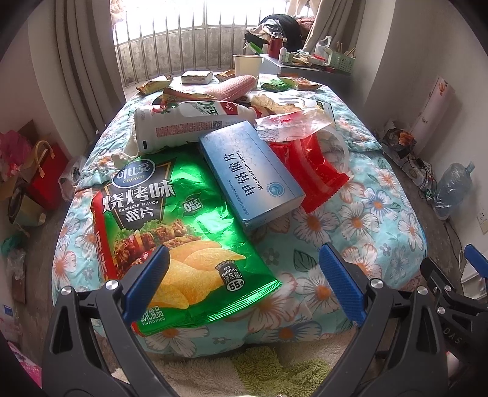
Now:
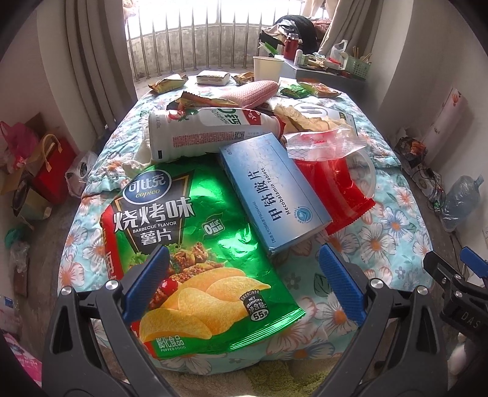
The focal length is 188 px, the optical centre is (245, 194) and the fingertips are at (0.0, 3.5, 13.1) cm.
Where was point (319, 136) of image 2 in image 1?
[287, 116]
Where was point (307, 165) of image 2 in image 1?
[280, 147]
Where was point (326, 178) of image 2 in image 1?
[299, 157]
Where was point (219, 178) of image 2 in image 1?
[198, 164]
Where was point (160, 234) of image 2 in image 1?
[143, 211]
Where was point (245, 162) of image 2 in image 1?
[221, 147]
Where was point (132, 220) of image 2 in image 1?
[119, 201]
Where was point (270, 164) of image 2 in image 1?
[244, 147]
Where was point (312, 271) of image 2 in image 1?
[291, 247]
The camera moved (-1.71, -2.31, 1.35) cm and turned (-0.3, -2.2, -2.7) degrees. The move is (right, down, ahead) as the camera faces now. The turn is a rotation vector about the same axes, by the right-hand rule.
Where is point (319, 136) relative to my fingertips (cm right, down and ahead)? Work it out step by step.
Match in image 1: (287, 116)
Lens distortion: too large to triangulate
Depth by eye ≈ 15.9 cm
Right of the camera ≈ 6.9 cm
Down from the camera ≈ -5.3 cm
From the fingertips = (right, down, depth) - fingertips = (6.9, -5.3, 15.9) - (0.0, 3.5, 13.1) = (6.9, -8.8, 2.8) cm
Would the fingertips close on that exact spot? no
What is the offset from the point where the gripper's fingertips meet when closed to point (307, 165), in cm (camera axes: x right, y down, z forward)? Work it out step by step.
Match in image 1: (280, 147)
Lens distortion: small
Corrected for the turn = (280, 147) rotated by (0.3, 2.2, 2.7) degrees = (290, 147)
Shift in y = 147 - 165 = -18 px
Pixels from centre = 147 - 194 = -47 px
Depth = (focal length * move down - pixels from centre * move ahead) / shift = (188 * (-2.31) - (-47) * 1.35) / (-18) = (-434.28 - (-63.45)) / (-18) = -370.83 / (-18) = 20.6 cm
Right of the camera ≈ 7.1 cm
Down from the camera ≈ -3.3 cm
From the fingertips = (right, down, depth) - fingertips = (7.1, -3.3, 20.6) - (0.0, 3.5, 13.1) = (7.1, -6.8, 7.5) cm
Would the fingertips close on that exact spot? no
